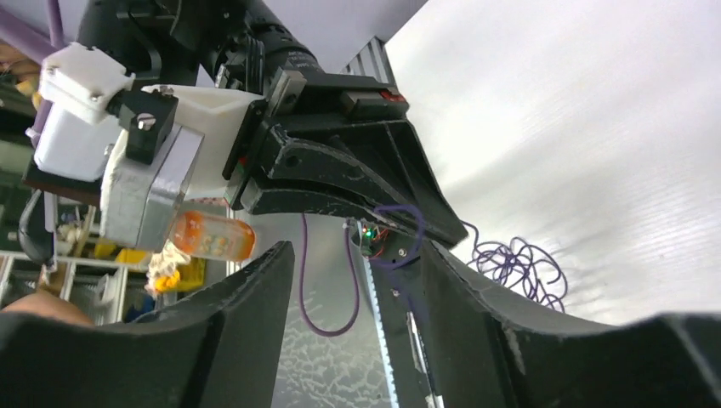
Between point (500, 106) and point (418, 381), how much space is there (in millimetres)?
336

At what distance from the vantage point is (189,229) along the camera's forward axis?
735 millimetres

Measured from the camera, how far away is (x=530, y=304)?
8.4cm

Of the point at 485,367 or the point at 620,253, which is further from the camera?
the point at 620,253

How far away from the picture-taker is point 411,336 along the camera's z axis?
0.450 meters

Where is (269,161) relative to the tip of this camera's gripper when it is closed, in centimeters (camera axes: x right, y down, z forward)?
(-3.8, -3.6, 1.4)

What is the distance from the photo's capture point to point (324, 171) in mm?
176

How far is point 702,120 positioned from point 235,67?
0.352 m

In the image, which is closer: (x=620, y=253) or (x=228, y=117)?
(x=228, y=117)

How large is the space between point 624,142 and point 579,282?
0.132 meters

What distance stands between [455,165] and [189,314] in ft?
1.387

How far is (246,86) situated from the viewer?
7.83 inches

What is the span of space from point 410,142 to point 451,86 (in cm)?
31.1

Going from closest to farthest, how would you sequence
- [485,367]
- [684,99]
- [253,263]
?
1. [485,367]
2. [253,263]
3. [684,99]

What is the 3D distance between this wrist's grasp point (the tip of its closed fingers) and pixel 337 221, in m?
0.463

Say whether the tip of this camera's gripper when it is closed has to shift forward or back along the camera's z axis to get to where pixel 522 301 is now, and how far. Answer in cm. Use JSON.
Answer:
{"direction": "back", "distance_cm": 6.5}

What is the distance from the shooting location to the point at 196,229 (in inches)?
29.15

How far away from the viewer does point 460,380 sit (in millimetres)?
92

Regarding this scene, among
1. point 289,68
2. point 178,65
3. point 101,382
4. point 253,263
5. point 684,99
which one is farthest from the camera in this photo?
point 684,99

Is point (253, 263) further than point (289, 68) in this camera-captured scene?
No

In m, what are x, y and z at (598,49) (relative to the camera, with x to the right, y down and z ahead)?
(0.237, -0.154, 0.360)

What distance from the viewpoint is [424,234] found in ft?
0.678

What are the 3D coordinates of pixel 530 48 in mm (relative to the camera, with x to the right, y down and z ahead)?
(196, -179, 417)

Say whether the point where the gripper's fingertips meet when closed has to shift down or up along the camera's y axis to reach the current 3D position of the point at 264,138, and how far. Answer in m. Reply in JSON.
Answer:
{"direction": "up", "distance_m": 0.046}

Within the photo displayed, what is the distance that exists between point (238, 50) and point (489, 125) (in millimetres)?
320

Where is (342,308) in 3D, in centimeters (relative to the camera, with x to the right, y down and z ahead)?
(-2.5, 15.6, 55.8)

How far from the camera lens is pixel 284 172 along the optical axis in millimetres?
167
